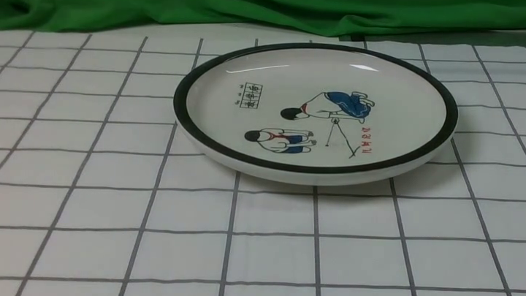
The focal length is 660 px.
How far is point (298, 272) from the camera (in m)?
0.337
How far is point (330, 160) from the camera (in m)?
0.413
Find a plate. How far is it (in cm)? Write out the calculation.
Location: (309, 114)
Endpoints: (174, 107), (456, 120)
Size in pixels = sqrt((456 - 174)^2 + (120 - 107)^2) = 282 px
Actual size ≈ 18.3 cm
Depth = focal length * actual size / size in pixels = 660 * 18.3 / 282 = 42.8 cm
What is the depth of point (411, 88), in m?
0.483
